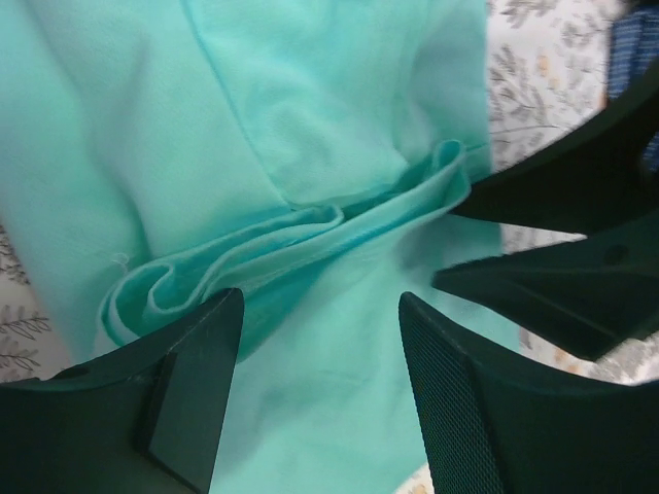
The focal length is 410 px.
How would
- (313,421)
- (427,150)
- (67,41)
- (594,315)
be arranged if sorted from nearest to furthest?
(67,41) → (594,315) → (313,421) → (427,150)

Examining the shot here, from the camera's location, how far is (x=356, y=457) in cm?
20.5

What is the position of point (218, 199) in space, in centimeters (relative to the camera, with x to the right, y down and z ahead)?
(-3.7, -1.9, 14.7)

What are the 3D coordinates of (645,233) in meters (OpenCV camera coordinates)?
(0.111, -0.006, 0.137)

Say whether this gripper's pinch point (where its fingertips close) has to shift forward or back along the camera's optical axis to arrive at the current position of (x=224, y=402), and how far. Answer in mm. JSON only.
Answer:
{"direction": "back", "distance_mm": 23}

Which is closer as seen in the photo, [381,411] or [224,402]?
[224,402]

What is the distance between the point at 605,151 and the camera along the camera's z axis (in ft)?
0.586

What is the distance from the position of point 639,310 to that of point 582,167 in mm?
71

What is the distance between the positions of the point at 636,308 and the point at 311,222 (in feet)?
0.435

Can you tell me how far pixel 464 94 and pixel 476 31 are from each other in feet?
0.109

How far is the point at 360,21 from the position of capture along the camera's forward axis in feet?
0.575

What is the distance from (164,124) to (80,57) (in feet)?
0.099

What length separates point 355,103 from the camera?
0.600 feet

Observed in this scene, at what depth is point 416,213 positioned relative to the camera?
0.203 metres

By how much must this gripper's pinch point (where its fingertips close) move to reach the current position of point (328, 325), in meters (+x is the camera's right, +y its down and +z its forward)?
(0.005, 0.017, 0.041)

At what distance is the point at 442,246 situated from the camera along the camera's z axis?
0.765 feet

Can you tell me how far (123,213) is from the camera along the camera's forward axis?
13.9cm

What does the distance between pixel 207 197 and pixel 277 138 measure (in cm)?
3.7

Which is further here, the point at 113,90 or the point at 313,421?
the point at 313,421

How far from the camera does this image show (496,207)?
0.722ft

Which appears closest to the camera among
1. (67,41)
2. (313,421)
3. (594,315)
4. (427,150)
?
(67,41)

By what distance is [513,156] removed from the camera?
27.2cm

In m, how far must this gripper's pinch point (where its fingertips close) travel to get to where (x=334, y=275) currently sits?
0.035

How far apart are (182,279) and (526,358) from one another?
113mm

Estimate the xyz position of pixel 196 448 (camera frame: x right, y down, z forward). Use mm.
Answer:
(-31, 49, 99)

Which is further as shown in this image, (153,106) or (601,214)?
(601,214)

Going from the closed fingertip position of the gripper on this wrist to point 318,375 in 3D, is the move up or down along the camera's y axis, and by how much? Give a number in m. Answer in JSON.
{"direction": "down", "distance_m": 0.041}
